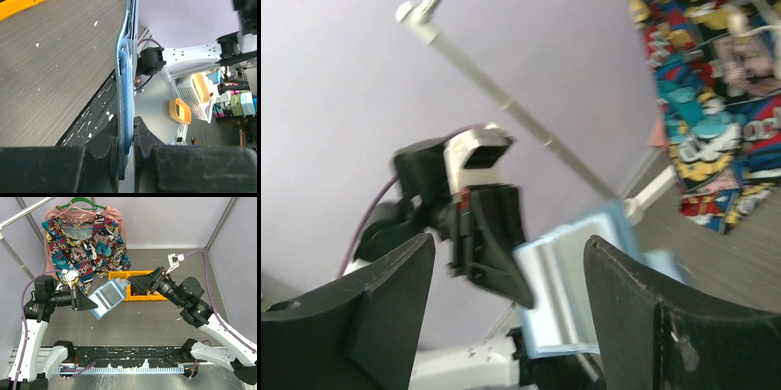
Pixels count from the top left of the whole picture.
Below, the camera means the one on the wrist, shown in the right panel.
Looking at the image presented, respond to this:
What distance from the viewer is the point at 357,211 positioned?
0.70 m

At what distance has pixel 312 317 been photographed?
6.0cm

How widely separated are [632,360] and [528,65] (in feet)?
2.36

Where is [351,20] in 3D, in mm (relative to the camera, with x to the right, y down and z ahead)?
(-298, -307, 610)

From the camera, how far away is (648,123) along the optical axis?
862 mm

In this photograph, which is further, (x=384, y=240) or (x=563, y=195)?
(x=563, y=195)

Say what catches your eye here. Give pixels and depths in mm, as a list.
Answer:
- card holder (572, 284): 285 mm

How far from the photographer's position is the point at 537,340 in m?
0.31

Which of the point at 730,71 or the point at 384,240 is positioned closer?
the point at 384,240

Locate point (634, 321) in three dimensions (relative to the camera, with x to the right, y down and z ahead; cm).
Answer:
(2.8, 3.2, 8.8)

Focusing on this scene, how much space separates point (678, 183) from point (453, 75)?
0.48 meters

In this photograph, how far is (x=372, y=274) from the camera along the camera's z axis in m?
0.10

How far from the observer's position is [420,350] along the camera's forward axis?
844 millimetres

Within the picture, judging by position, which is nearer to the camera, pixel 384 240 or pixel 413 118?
pixel 384 240

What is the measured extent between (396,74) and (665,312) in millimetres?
693

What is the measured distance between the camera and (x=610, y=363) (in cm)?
10.9

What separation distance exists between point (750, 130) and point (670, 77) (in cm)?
15.8

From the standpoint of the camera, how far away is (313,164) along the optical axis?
0.66m
